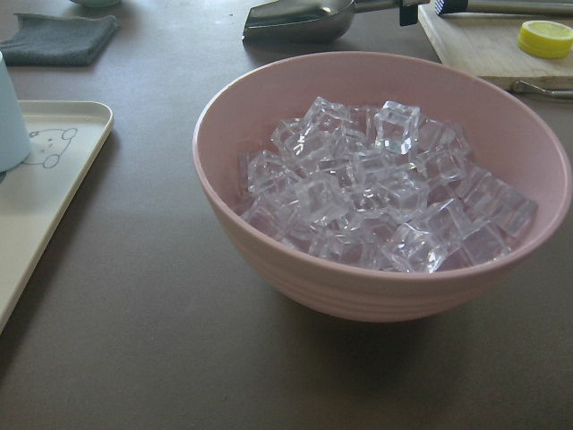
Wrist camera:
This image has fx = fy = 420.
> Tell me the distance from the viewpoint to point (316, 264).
The camera is 16.7 cm from point (316, 264).
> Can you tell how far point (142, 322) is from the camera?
Somewhere near 25.7 cm.
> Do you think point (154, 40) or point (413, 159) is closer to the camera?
Looks like point (413, 159).
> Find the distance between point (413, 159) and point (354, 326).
About 11.3 cm.
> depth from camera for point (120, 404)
I'd estimate 22.2 cm.
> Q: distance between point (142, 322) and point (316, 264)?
Somewhere around 14.3 cm.
